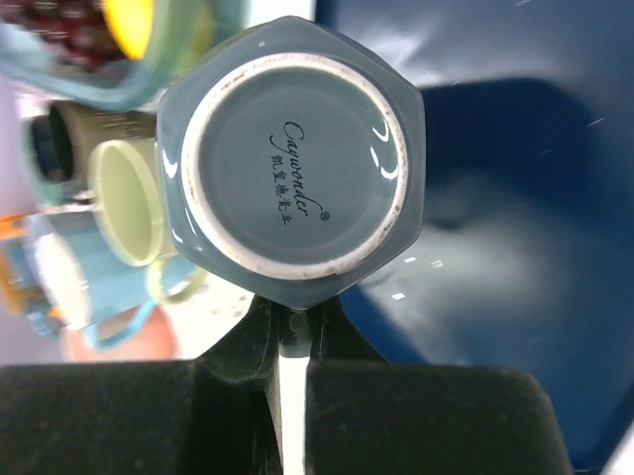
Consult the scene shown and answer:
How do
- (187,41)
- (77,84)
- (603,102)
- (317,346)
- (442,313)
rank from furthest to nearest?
(77,84), (442,313), (187,41), (603,102), (317,346)

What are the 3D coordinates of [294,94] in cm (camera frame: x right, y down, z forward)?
(-0.6, -3.4, 9.1)

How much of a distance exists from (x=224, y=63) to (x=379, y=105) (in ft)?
0.12

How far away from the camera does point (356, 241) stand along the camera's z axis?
96 millimetres

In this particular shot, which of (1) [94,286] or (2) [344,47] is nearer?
(2) [344,47]

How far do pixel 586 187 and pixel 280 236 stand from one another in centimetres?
15.7

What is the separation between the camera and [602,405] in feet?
0.64

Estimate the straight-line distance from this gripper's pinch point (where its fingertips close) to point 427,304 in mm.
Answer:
122

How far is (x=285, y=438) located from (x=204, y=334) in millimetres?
384

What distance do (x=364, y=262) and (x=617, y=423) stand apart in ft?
0.62

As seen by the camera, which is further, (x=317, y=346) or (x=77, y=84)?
(x=77, y=84)

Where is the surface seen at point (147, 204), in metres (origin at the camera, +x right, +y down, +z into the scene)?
(-0.138, -0.028, 0.310)

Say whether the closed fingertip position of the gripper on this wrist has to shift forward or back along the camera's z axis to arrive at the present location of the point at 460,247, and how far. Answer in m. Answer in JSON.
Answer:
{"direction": "forward", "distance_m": 0.073}

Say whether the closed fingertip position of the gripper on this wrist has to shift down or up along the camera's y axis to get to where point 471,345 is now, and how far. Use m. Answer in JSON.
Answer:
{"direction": "down", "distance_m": 0.044}

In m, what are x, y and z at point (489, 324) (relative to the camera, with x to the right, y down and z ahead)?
(0.097, 0.048, 0.221)

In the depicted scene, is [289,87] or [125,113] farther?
[125,113]

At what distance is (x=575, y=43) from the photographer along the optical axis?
16.7 centimetres

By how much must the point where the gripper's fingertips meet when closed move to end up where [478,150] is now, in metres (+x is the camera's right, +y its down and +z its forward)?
(0.089, -0.066, 0.054)

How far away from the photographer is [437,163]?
218mm

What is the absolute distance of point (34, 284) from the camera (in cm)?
40.9

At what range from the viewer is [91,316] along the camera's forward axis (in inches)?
12.01

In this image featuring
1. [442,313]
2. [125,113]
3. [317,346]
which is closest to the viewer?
[317,346]

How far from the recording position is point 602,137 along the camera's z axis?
0.555 ft

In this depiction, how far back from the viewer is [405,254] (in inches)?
9.63

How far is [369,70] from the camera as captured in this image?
3.55 inches

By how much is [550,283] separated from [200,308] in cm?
33.9

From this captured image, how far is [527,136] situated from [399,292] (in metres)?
0.12
